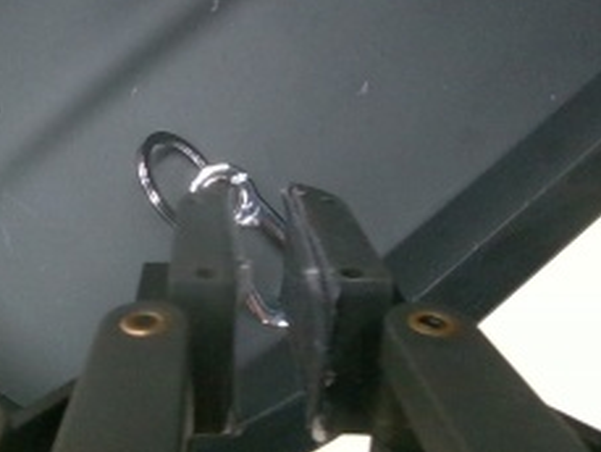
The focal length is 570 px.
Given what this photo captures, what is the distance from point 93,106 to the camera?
147 mm

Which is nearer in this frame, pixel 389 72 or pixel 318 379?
pixel 318 379

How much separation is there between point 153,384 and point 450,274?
0.124 metres

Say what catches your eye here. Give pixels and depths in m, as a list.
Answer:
- tray floor (303, 40): 0.162 m
- clasp (171, 164): 0.152 m

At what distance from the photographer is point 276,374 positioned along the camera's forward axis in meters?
0.158

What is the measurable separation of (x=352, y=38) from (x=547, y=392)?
0.116 meters

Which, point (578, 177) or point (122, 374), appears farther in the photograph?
point (578, 177)

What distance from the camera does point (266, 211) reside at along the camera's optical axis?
158 millimetres

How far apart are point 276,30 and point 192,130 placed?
37 millimetres

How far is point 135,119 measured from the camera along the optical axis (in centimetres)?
15.0

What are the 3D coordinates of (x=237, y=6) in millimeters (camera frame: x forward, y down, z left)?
(157, -62, 18)

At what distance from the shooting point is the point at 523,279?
154 millimetres

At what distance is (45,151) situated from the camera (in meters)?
0.144

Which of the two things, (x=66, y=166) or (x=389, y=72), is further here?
(x=389, y=72)

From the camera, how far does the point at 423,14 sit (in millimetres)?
171

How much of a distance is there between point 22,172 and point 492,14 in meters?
0.142

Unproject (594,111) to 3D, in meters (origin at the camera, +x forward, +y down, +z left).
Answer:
(0.184, -0.034, -0.086)

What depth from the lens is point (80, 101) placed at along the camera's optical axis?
5.75 inches
